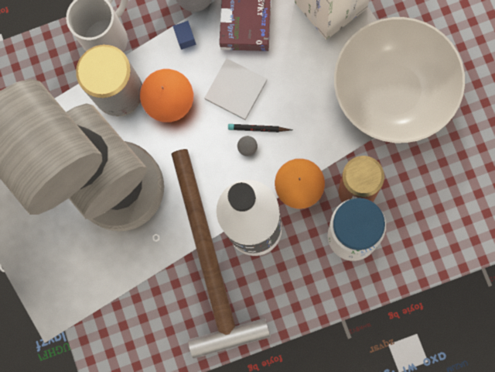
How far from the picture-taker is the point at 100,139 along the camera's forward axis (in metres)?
1.05

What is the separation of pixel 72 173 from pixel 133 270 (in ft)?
1.25

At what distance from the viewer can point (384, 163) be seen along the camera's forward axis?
127.7cm

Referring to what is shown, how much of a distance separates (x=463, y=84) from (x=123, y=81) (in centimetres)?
46.3

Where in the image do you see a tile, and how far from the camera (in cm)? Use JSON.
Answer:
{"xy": [236, 88], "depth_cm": 129.7}

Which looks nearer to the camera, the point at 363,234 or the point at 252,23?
the point at 363,234

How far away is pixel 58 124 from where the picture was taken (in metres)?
0.91

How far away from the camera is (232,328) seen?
48.33 inches

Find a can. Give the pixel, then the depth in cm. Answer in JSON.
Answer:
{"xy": [361, 179], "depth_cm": 114.0}

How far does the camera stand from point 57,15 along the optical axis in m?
2.11

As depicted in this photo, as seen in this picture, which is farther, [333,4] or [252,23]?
[252,23]

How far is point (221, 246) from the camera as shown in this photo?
1.27 meters

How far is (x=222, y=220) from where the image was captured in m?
1.07

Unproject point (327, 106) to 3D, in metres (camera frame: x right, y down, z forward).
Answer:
(0.115, -0.114, 1.295)

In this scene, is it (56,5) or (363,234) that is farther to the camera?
(56,5)

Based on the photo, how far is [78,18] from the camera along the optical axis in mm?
1279

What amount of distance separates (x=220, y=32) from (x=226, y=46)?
22mm

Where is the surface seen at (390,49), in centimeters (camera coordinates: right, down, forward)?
(20.5, -19.6, 129.1)

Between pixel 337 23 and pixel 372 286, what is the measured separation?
1.224ft
